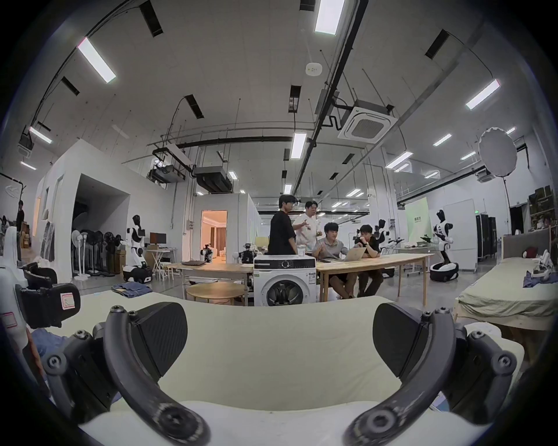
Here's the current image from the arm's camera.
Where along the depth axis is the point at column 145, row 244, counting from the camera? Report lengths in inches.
160.5 in

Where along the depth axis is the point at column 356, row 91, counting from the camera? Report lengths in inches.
135.1 in

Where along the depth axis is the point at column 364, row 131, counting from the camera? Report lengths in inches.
112.4 in

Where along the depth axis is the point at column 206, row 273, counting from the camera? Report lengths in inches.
58.8 in

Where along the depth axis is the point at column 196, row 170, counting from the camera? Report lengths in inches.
196.8 in

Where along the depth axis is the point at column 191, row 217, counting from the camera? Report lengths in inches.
243.3 in

